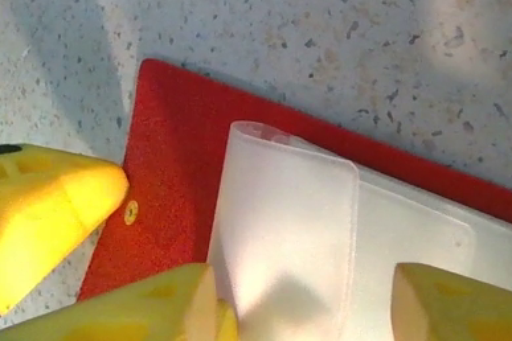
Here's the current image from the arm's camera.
the open card holder located at <168, 126> left/right from fingers = left 1.7 inches
the open card holder located at <168, 126> forward separation from the gripper tips along the gripper's axis = 3.2 inches
